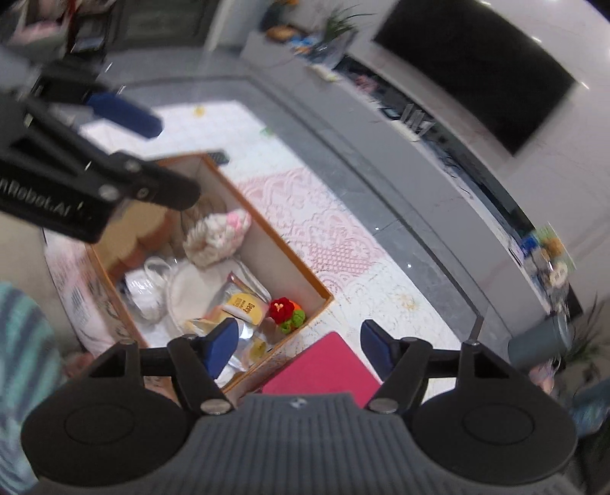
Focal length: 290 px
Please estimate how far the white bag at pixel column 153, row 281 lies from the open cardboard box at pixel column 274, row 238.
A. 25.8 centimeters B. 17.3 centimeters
B
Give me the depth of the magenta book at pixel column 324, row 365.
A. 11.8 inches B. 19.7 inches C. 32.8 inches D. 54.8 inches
A
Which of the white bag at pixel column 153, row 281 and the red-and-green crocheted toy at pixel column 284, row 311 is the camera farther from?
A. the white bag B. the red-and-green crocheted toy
B
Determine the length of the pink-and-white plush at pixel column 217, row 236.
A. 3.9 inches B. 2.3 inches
A
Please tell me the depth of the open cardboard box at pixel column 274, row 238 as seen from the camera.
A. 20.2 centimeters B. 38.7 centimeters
B
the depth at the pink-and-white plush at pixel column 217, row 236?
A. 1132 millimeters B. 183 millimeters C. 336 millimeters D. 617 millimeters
C
